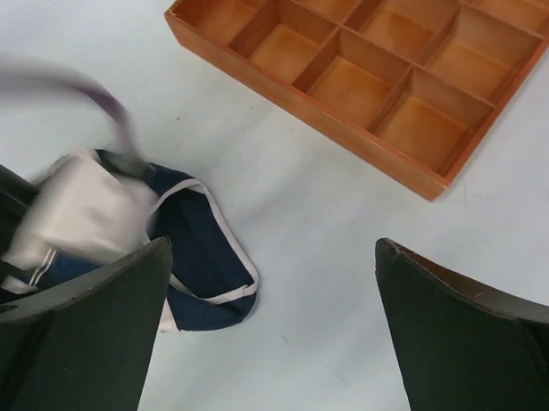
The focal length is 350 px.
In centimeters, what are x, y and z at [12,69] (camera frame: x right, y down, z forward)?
(-34.8, -18.0, 45.8)

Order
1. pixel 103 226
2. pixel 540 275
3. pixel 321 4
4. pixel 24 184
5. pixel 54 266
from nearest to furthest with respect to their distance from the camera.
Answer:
pixel 103 226
pixel 24 184
pixel 540 275
pixel 54 266
pixel 321 4

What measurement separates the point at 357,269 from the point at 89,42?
1.438 ft

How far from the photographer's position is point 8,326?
5.9 centimetres

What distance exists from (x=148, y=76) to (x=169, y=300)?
0.899ft

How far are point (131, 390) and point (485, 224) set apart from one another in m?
0.333

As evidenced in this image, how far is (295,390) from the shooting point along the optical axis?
1.035ft

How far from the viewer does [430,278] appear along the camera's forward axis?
0.097m

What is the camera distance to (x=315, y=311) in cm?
33.0

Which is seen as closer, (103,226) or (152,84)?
(103,226)

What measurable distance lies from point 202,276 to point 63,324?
279 millimetres

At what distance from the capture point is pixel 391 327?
129mm

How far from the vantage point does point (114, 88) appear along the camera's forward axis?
428 millimetres

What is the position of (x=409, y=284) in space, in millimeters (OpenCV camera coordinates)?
(43, 25, 111)

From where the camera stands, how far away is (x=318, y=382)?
31.5 centimetres

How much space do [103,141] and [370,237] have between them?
32.3 centimetres

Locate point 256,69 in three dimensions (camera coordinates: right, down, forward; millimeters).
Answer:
(-18, -138, 352)

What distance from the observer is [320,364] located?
31.8 cm

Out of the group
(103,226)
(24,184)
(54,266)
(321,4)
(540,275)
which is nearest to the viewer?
(103,226)

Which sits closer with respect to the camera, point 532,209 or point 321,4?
point 532,209

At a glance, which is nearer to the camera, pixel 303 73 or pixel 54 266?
pixel 303 73

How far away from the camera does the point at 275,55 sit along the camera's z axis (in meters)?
0.403

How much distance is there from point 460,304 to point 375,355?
0.866 feet
